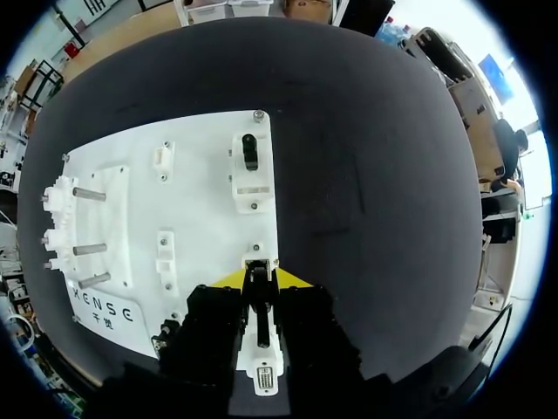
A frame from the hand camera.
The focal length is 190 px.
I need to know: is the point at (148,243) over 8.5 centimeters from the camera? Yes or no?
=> Yes.
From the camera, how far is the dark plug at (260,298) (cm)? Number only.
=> 10
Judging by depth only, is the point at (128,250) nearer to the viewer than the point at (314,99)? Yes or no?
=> Yes.
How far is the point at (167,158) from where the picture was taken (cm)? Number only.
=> 14
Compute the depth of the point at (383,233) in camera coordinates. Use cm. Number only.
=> 16
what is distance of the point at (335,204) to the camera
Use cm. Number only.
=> 16
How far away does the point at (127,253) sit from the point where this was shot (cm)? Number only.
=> 13
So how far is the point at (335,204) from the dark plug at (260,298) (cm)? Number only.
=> 11
